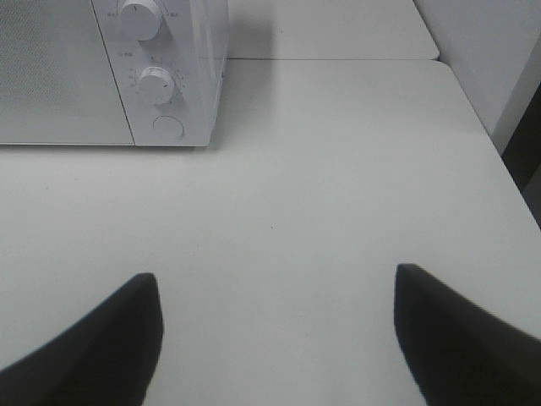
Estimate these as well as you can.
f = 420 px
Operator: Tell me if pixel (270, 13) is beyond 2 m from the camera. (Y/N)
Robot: N
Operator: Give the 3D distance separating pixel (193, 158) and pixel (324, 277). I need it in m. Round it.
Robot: The distance of pixel (193, 158) from pixel (324, 277) is about 0.23 m.
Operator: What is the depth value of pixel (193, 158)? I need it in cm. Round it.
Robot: From the lens, pixel (193, 158) is about 53 cm away.
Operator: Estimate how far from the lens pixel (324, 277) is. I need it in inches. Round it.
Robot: Pixel (324, 277) sits 16 in from the camera.
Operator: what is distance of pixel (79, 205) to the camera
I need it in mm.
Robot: In this image, the depth of pixel (79, 205) is roughly 478 mm.
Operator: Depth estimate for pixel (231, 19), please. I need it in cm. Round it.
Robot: The depth of pixel (231, 19) is 79 cm.
